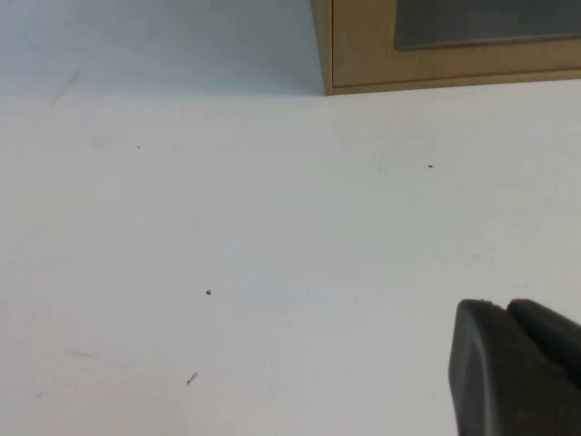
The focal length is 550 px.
How far is the surface at 558,369 to the surface at 275,362? Use m. Digits only. 0.154
From this vantage point, how far off is the surface at 558,369? Use m. Digits only. 0.087
As seen in the photo, which lies farther from the camera: the surface at 487,163 or the surface at 251,280? surface at 487,163
